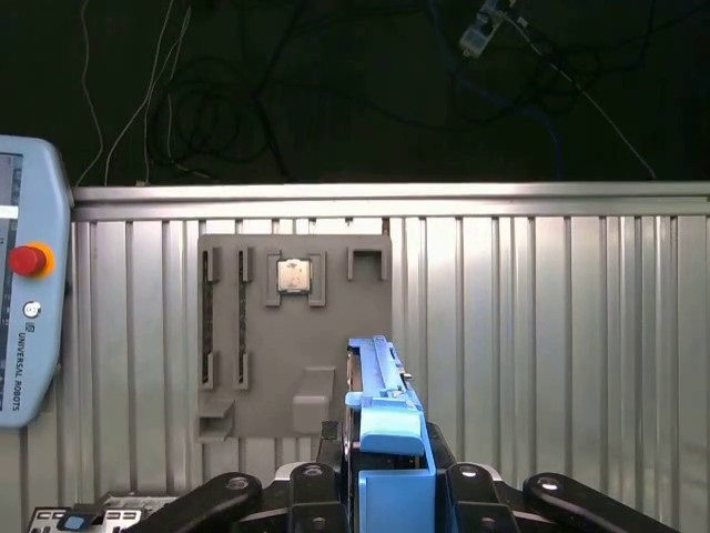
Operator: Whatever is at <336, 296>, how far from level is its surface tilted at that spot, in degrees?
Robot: 3 deg
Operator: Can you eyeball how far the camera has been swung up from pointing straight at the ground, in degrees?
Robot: 1 deg
